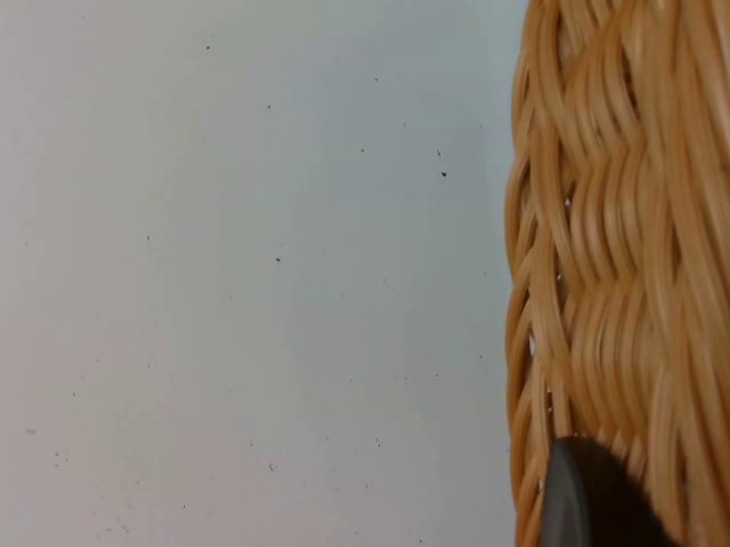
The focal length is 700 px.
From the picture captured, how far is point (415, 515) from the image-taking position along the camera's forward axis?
0.976ft

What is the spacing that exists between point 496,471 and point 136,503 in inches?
6.19

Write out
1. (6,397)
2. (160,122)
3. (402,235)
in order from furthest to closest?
(402,235)
(160,122)
(6,397)

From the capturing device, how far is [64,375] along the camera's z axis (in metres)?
0.244

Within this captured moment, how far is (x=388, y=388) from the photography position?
301 millimetres

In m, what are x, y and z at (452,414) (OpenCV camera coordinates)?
(0.037, 0.057, 0.314)

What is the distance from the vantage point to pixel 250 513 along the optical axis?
26.6 cm

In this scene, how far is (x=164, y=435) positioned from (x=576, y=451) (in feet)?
0.606

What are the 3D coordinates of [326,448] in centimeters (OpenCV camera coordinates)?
(-1.7, 6.6, 28.3)

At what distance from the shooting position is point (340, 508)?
282 millimetres

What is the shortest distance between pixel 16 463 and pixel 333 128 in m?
0.179

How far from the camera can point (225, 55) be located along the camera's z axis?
0.290 metres

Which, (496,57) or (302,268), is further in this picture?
(496,57)

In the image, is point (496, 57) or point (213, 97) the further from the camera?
point (496, 57)

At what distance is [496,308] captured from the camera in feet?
1.096

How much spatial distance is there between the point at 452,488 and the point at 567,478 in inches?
8.36

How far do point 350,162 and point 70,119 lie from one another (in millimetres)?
114

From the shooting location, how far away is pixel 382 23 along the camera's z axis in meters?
0.329

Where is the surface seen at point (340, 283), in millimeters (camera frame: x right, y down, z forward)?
(-12, -1, 298)

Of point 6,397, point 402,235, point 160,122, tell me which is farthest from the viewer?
point 402,235

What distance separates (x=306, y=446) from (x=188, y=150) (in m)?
0.126

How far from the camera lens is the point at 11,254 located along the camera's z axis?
0.242 meters

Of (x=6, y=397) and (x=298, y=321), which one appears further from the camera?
(x=298, y=321)
